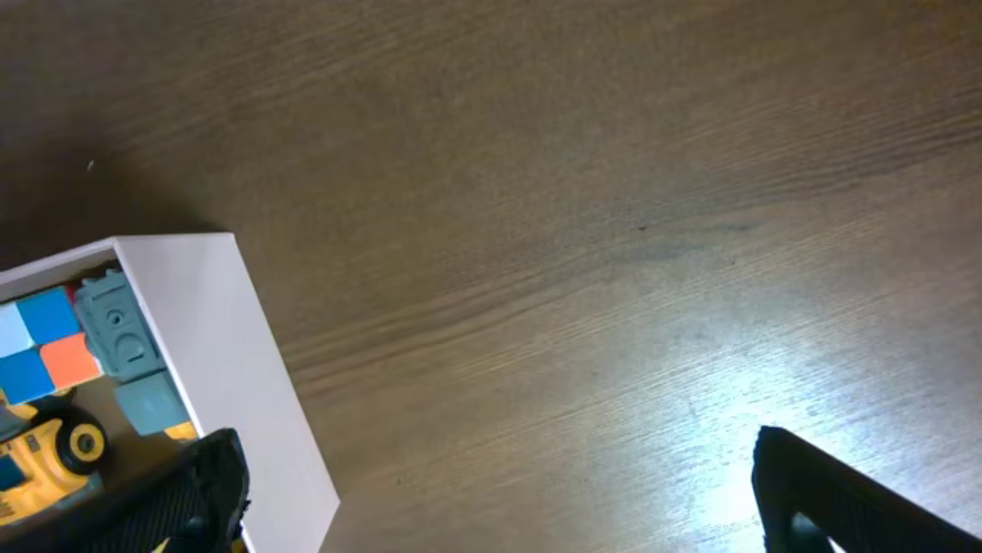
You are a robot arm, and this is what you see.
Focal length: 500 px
How far forward until the jaws are level with the yellow toy vehicle at [52, 453] in inches?
=> 5.3 in
What's the horizontal offset of the yellow toy vehicle at [52, 453] from the tool tip in this view in inches?
=> 9.5 in left
